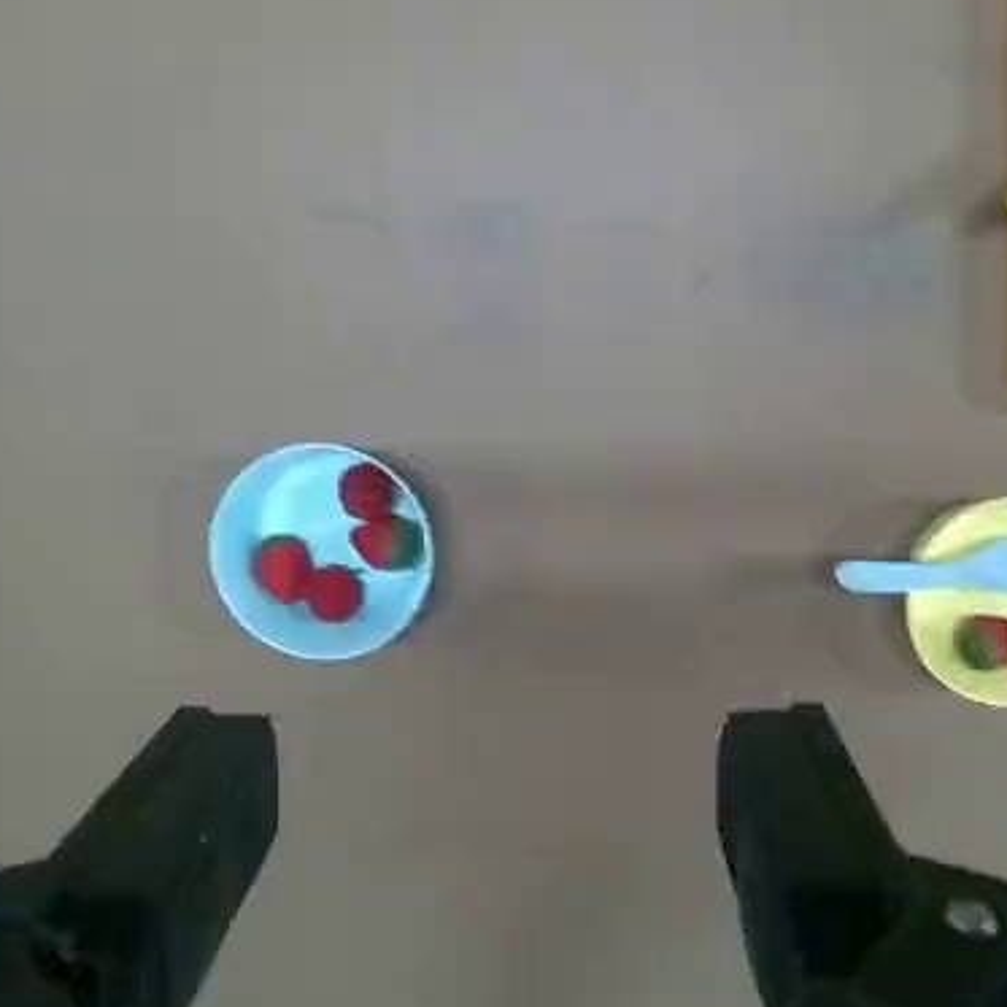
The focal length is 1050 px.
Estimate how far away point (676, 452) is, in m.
0.605
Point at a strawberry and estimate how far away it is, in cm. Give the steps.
Location: (387, 543)
Edge pixels: (352, 542), (419, 542)
Apparent size = 419 - 352 = 67 px
Physical size ≈ 3.7 cm
Distance = focal length · physical size / apparent size = 1050 · 3.7 / 67 = 58.0 cm
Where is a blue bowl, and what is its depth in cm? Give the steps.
Location: (284, 495)
Edge pixels: (209, 552), (433, 552)
Apparent size = 433 - 209 = 224 px
Physical size ≈ 12.1 cm
Distance = focal length · physical size / apparent size = 1050 · 12.1 / 224 = 56.7 cm
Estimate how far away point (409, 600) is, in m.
0.573
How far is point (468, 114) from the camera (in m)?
0.585
